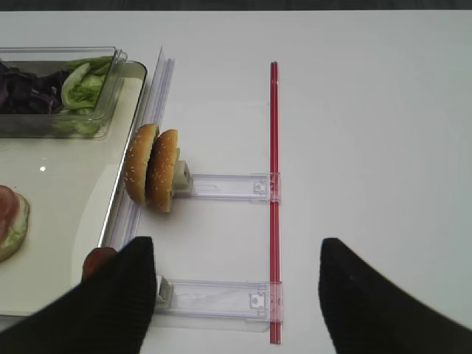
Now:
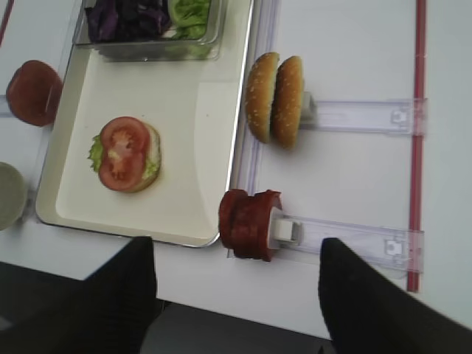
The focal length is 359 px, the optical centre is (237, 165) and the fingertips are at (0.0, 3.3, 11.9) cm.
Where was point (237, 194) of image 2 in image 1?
[105, 252]
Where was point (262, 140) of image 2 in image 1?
[138, 198]
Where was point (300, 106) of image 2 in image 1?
[173, 165]
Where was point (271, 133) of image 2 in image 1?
[146, 190]
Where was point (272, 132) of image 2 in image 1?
[147, 190]
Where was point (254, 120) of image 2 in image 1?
[130, 177]
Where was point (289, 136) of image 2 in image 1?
[163, 193]
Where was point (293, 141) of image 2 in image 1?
[168, 198]
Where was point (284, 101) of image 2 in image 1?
[160, 161]
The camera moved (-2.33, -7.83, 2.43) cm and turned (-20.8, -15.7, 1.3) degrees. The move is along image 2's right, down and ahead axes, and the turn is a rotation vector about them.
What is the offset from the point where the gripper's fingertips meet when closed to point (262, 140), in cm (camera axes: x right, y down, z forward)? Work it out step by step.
In image 1: (138, 198)
Lens distortion: small
Without the rotation = (138, 198) rotated by (20.8, 15.7, -1.3) degrees = (238, 67)
Parallax in y = 67 - 140 = -73 px
Pixels from centre = 67 - 165 = -98 px
Depth = (focal length * move down - pixels from centre * move ahead) / parallax = (359 * (-7.83) - (-98) * 2.43) / (-73) = (-2810.97 - (-238.14)) / (-73) = -2572.83 / (-73) = 35.2 cm
Right of the camera = (x - centre x) * depth / focal length = (262 - 237) * 35.2 / 359 = 2.5 cm
Down from the camera = (y - centre y) * depth / focal length = (140 - 165) * 35.2 / 359 = -2.5 cm
From the fingertips = (right, down, depth) - fingertips = (2.5, -2.5, 35.2) - (0.0, 3.3, 11.9) = (2.5, -5.8, 23.3) cm
Between the fingers? no
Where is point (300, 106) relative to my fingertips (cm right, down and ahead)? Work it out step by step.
In image 1: (173, 165)
Lens distortion: small
Without the rotation = (173, 165) rotated by (20.8, 15.7, -1.3) degrees = (271, 29)
Parallax in y = 29 - 106 = -77 px
Pixels from centre = 29 - 165 = -136 px
Depth = (focal length * move down - pixels from centre * move ahead) / parallax = (359 * (-7.83) - (-136) * 2.43) / (-77) = (-2810.97 - (-330.48)) / (-77) = -2480.49 / (-77) = 32.2 cm
Right of the camera = (x - centre x) * depth / focal length = (300 - 237) * 32.2 / 359 = 5.7 cm
Down from the camera = (y - centre y) * depth / focal length = (106 - 165) * 32.2 / 359 = -5.3 cm
From the fingertips = (right, down, depth) - fingertips = (5.7, -5.3, 32.2) - (0.0, 3.3, 11.9) = (5.7, -8.6, 20.3) cm
Between the fingers? no
